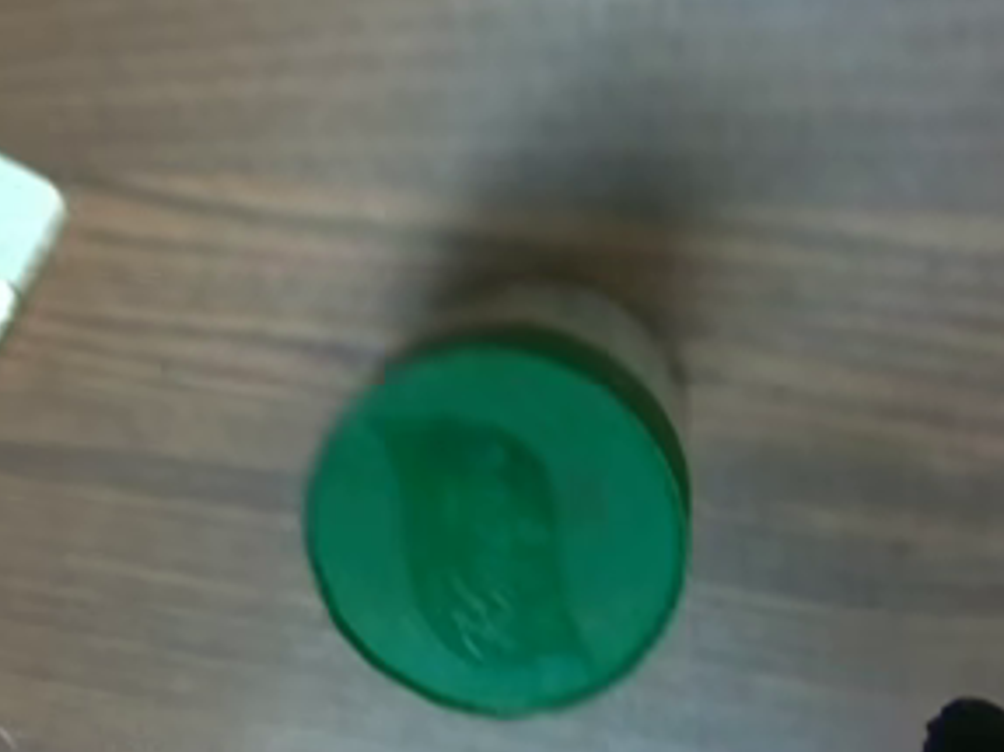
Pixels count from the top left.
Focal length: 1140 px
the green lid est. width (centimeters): 6.3
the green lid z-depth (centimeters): 18.7
